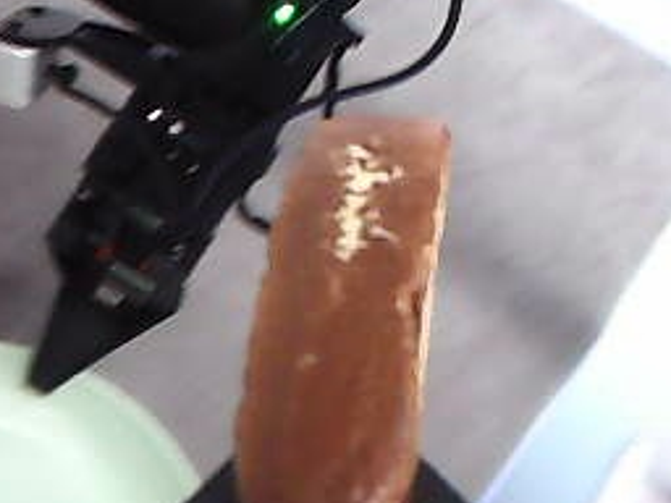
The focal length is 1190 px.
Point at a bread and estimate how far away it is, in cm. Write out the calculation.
Location: (336, 360)
Endpoints: (240, 412), (418, 431)
Span in pixels = √((418 − 240)² + (431 − 412)²) = 179 px
Actual span ≈ 1.5 cm
Distance = focal length × actual span ÷ span in pixels = 1190 × 1.5 ÷ 179 = 10.0 cm
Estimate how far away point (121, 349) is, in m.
0.579
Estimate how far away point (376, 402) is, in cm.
10.1
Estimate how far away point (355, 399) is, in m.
0.101
